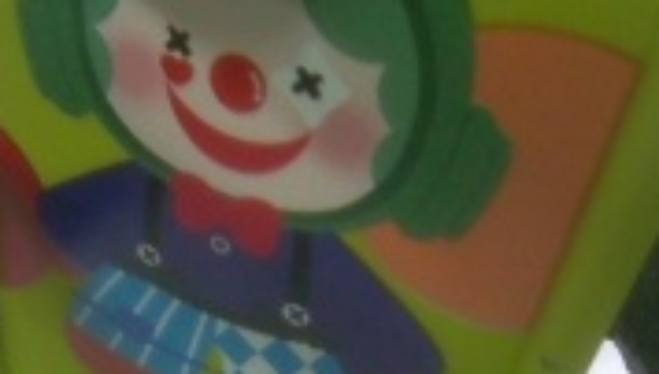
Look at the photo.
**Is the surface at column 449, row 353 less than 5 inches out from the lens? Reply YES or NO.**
YES.

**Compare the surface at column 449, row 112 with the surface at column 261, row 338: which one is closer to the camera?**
surface at column 449, row 112

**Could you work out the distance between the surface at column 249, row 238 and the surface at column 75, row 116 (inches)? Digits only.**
0.9

